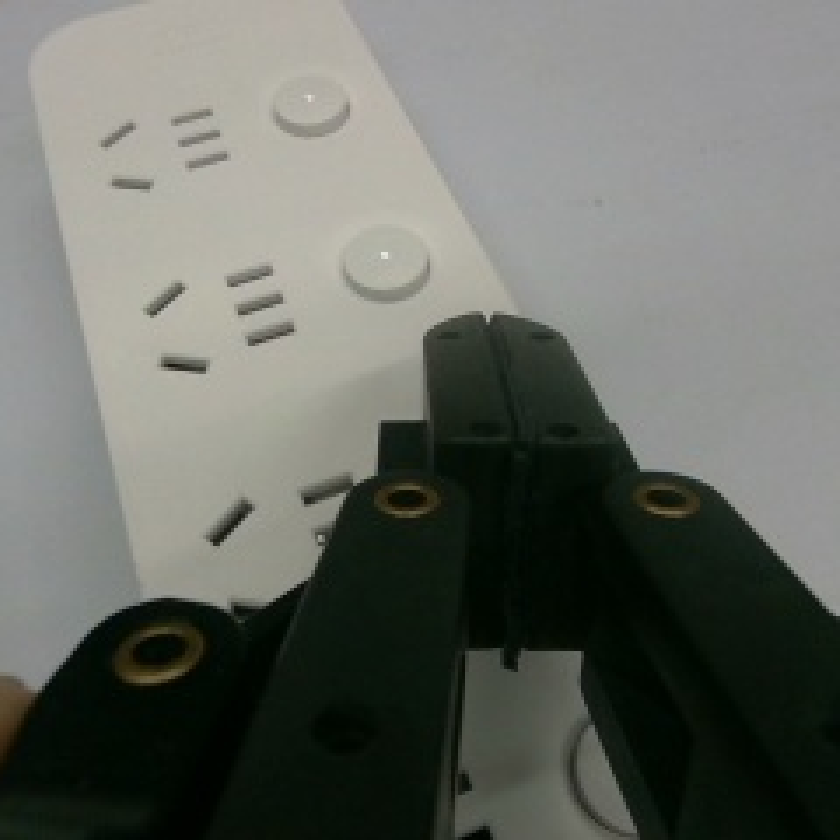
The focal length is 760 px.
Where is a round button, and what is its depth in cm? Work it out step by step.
Pixel: (386, 257)
Edge pixels: (344, 262), (428, 262)
Size in the image = 428 - 344 = 84 px
Physical size: about 1.5 cm
Depth = focal length * physical size / size in the image = 760 * 1.5 / 84 = 13.6 cm
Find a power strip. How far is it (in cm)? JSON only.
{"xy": [278, 253], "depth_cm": 13.6}
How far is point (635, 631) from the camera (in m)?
0.068
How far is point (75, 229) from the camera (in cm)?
14.0
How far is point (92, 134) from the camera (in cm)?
15.1
